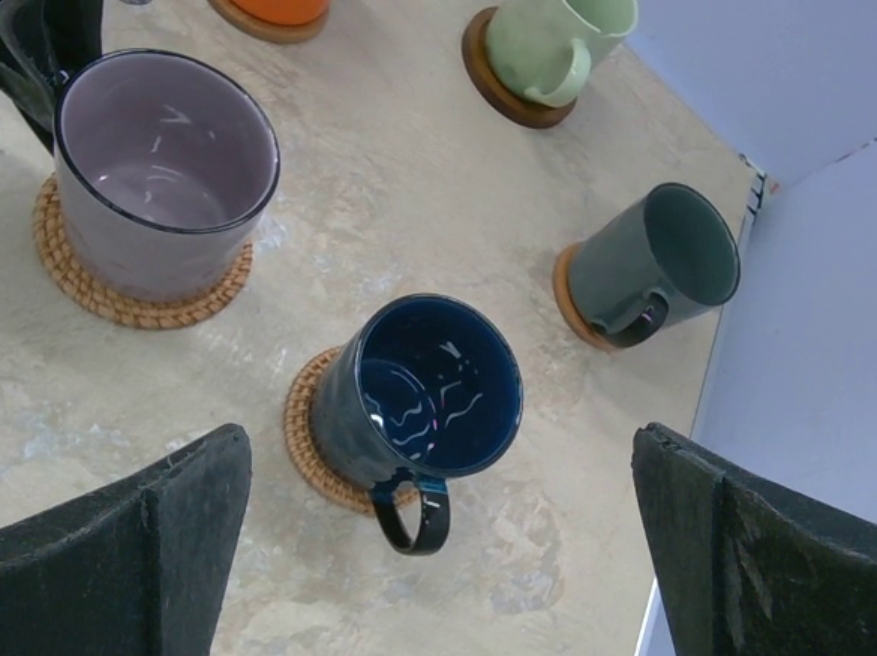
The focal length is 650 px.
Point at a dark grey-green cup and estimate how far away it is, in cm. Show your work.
Position in the image: (654, 268)
Edge pixels: (574, 303), (728, 226)
Size in pixels = sqrt((728 - 574)^2 + (303 - 226)^2) = 172 px
Physical size: about 11.7 cm
Depth = focal length * physical size / size in pixels = 650 * 11.7 / 172 = 44.2 cm
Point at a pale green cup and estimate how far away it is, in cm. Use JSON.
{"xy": [553, 38], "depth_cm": 45.7}
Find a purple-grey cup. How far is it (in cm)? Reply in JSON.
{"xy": [168, 164], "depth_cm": 33.2}
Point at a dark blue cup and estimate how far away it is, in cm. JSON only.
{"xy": [420, 390], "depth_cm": 38.2}
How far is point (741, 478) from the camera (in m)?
0.106
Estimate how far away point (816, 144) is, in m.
0.663
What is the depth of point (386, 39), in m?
0.477
